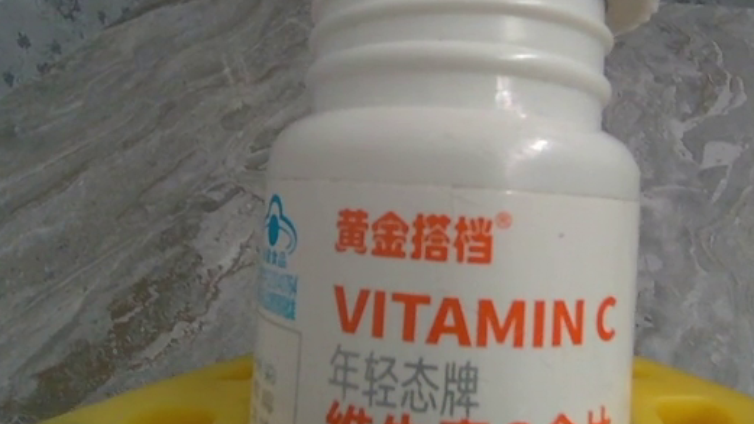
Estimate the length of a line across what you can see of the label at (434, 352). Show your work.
Physical span ≈ 3.8 cm
Edge pixels: (258, 345), (629, 361)
Span in pixels = √((629 − 258)² + (361 − 345)²) = 371 px
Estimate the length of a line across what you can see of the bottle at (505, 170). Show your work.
Physical span ≈ 3.9 cm
Edge pixels: (271, 154), (639, 180)
Span in pixels = √((639 − 271)² + (180 − 154)²) = 369 px
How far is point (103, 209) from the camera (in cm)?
32.1
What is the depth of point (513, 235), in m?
0.049
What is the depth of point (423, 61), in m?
0.053
